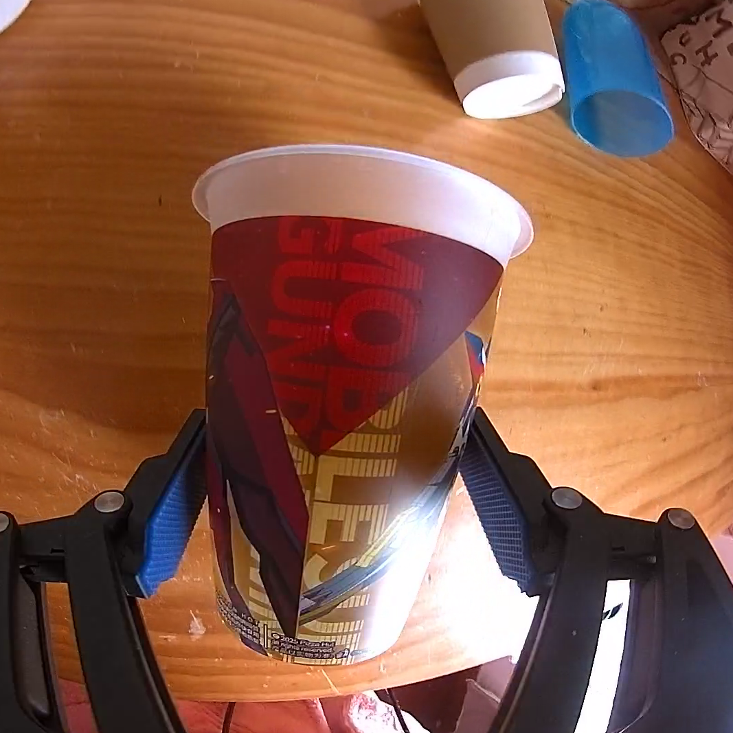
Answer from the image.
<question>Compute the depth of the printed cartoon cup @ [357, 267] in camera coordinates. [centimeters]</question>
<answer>7.4cm</answer>
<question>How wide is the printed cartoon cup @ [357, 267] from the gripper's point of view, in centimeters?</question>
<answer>5.9cm</answer>
